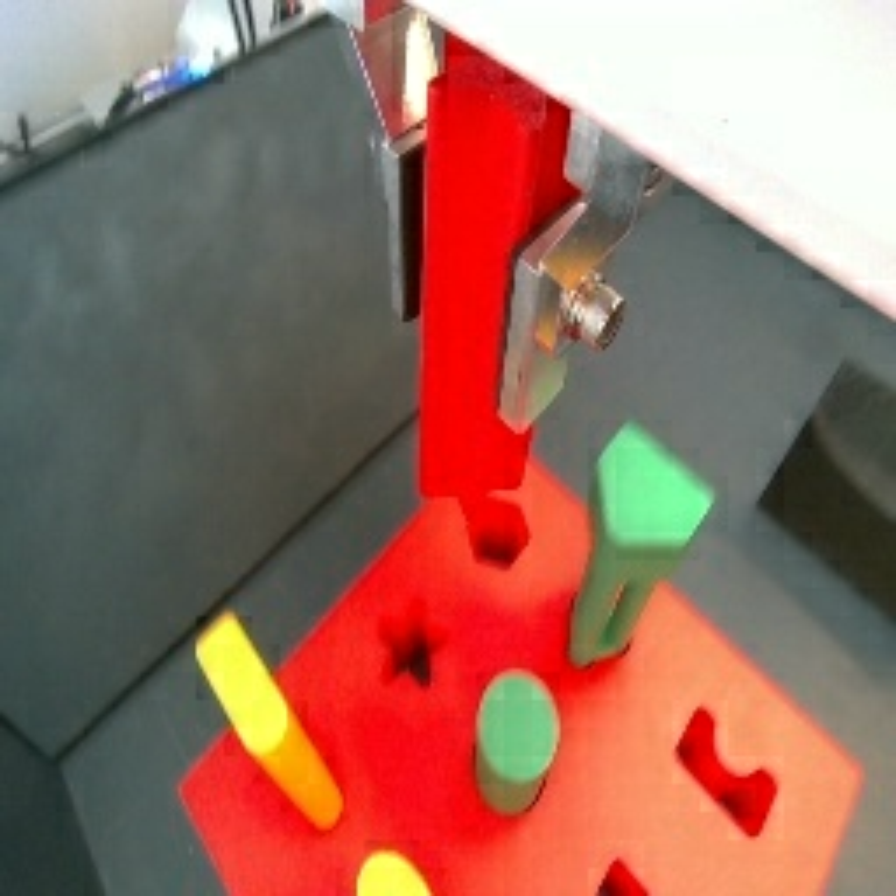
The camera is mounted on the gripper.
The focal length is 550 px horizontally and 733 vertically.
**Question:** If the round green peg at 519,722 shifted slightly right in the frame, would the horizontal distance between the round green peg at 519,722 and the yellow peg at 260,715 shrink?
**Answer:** no

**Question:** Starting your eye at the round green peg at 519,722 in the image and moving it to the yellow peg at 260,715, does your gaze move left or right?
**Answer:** left

